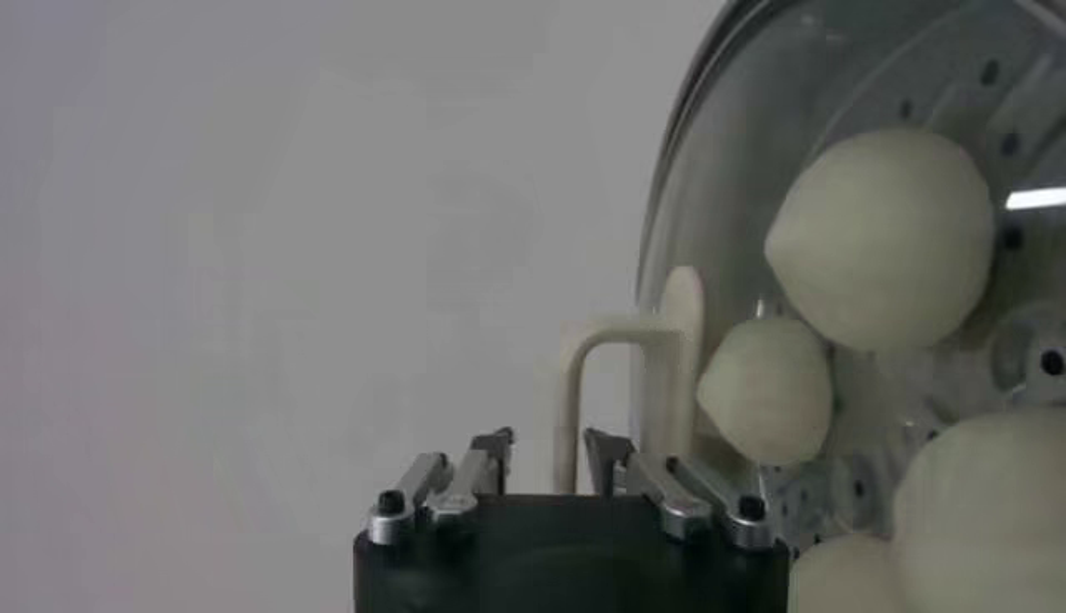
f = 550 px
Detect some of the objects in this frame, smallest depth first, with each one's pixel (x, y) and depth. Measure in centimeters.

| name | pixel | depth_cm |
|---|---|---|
| white steamed bun | [980, 513] | 12.3 |
| white steamed bun | [885, 240] | 16.6 |
| white steamed bun | [767, 387] | 23.6 |

